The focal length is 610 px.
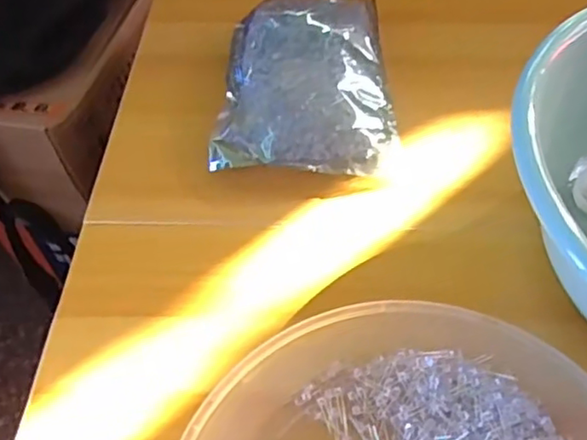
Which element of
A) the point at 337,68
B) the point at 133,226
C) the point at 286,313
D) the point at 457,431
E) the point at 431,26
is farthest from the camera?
the point at 431,26

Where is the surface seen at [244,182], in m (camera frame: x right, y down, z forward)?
(-0.034, -0.026, 0.424)

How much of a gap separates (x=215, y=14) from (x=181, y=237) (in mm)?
225

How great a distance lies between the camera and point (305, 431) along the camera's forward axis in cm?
32.3

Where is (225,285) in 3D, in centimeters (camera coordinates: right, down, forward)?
(-4.3, 4.2, 38.6)

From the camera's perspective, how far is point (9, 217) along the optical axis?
0.66 m

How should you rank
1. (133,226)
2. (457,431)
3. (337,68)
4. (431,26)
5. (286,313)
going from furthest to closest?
(431,26) → (337,68) → (133,226) → (286,313) → (457,431)

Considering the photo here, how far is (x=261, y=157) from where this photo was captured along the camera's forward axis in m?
0.43

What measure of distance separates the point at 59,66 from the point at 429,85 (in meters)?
0.35

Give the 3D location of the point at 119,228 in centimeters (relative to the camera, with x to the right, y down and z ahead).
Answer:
(-11.5, 0.6, 40.7)

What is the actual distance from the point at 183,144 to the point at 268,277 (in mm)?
126

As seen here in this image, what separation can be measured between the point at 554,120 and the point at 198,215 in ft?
0.77

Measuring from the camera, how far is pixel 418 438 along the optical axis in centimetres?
31.4

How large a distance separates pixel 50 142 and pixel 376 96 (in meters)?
0.30

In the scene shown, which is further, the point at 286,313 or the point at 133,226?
the point at 133,226

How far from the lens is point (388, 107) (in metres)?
0.45

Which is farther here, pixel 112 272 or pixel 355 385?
pixel 112 272

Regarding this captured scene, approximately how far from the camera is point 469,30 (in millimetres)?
525

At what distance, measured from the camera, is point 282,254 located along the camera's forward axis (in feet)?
1.29

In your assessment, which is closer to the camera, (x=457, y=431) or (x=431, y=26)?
(x=457, y=431)

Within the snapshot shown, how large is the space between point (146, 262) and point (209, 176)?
76 mm

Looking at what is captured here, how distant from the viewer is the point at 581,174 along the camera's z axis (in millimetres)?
391

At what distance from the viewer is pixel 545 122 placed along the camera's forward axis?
0.37 m
